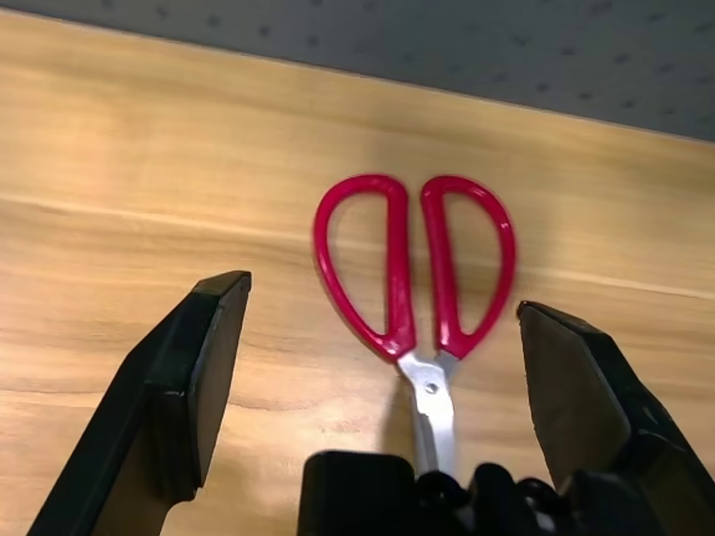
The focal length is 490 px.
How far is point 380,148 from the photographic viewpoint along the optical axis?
232 millimetres

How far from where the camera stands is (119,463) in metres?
0.065

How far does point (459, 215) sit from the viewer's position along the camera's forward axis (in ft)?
0.724

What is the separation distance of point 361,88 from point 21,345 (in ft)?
0.608

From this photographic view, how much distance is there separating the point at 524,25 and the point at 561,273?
111 mm

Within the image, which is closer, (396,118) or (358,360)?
(358,360)

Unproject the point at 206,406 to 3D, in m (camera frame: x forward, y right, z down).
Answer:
(0.088, -0.027, 0.025)

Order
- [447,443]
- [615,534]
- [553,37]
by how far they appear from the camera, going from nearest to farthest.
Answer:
[615,534], [447,443], [553,37]

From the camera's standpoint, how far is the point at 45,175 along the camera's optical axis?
21.2 centimetres

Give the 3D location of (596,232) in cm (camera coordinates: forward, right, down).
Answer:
(22.3, 10.9, -1.6)

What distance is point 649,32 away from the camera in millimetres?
219

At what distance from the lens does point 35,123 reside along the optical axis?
0.730 feet

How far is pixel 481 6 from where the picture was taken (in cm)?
20.9

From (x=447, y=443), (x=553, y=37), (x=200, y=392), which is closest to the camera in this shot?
(x=200, y=392)

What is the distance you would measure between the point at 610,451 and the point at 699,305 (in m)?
0.171

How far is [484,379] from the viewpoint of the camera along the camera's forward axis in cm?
19.2

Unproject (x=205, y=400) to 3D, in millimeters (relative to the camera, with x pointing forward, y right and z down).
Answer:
(88, -28, 24)

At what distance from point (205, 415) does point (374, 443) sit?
103 mm

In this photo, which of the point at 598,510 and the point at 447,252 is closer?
the point at 598,510

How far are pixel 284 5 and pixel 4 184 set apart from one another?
0.142 meters

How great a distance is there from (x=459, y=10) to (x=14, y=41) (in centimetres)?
20.5

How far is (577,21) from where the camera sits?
0.706 ft

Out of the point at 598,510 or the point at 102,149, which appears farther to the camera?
the point at 102,149
